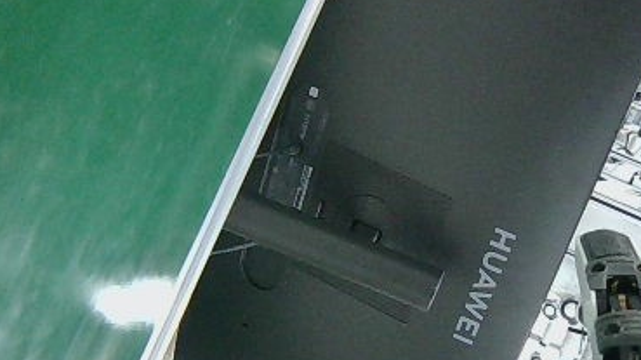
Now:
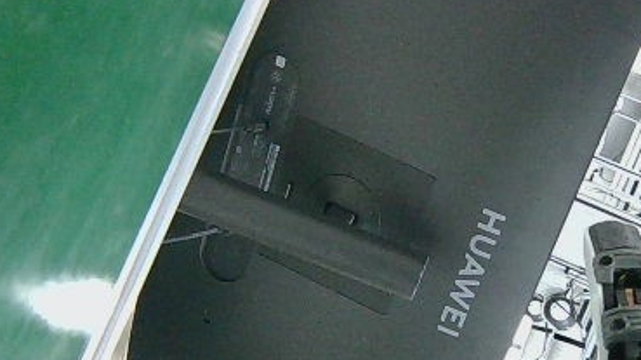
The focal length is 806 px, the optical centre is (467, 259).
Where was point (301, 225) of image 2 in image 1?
[329, 242]
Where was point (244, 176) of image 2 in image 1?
[280, 194]
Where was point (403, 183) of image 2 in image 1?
[423, 203]
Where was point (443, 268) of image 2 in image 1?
[458, 282]
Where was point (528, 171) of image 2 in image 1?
[536, 194]
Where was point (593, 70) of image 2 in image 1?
[595, 103]
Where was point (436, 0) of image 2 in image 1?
[453, 39]
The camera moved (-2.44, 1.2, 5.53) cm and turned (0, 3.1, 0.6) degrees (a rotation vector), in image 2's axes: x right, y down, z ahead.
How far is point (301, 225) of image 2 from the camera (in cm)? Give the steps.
In image 1: (329, 242)
Lens distortion: small
Corrected for the turn = (329, 242) rotated by (0, -3.1, -0.6) degrees = (283, 244)
Shift in y = 244 − 225 = 19 px
Pixels from centre = 244 − 259 = -15 px
Depth = (focal length × move down − pixels from centre × move ahead) / shift = (806 × 1.2 − (-15) × 5.53) / 19 = (967.2 − (-82.95)) / 19 = 1050.15 / 19 = 55.3 cm
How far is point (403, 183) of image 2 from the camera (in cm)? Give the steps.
In image 1: (423, 203)
Lens distortion: small
Corrected for the turn = (423, 203) rotated by (0, -3.1, -0.6) degrees = (379, 203)
Shift in x = 379 − 403 = -24 px
Pixels from centre = 379 − 467 = -88 px
Depth = (focal length × move right − pixels from centre × move ahead) / shift = (806 × (-2.44) − (-88) × 5.53) / (-24) = (-1966.64 − (-486.64)) / (-24) = -1480 / (-24) = 61.7 cm
